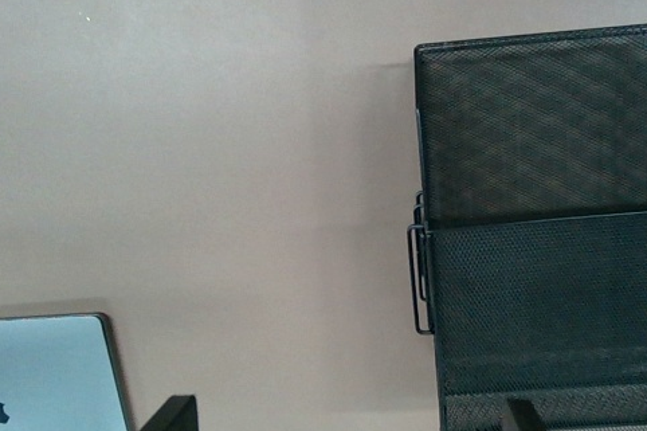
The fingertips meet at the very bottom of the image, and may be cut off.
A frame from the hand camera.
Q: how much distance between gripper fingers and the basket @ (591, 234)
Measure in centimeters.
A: 41.9
